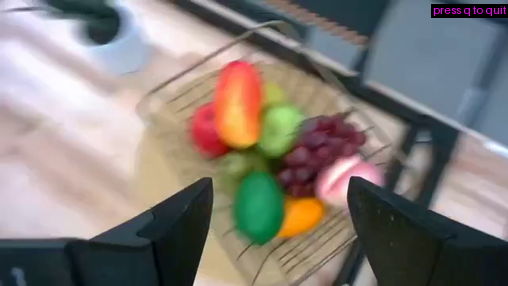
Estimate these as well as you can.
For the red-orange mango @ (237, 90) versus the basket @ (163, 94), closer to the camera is the red-orange mango.
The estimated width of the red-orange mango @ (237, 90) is 6.3 centimetres.
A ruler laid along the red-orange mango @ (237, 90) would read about 11.5 centimetres.
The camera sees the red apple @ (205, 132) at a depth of 35.5 centimetres.
